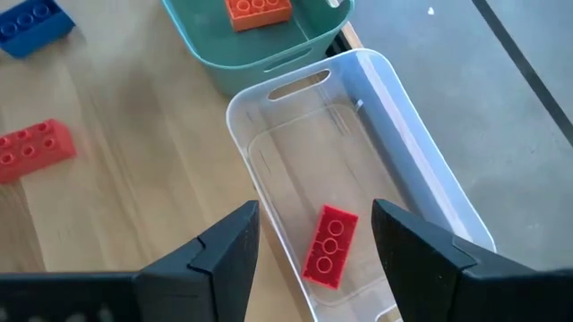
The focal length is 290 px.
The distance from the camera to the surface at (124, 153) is 27.2 centimeters.
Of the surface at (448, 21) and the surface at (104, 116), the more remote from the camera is the surface at (448, 21).
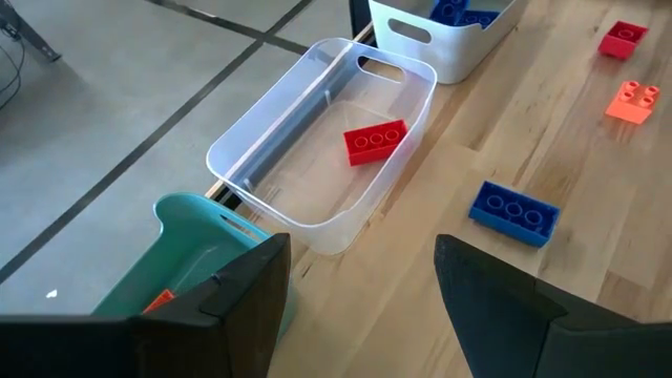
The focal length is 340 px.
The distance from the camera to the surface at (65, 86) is 206.1 centimeters.
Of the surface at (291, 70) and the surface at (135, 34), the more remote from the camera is the surface at (135, 34).
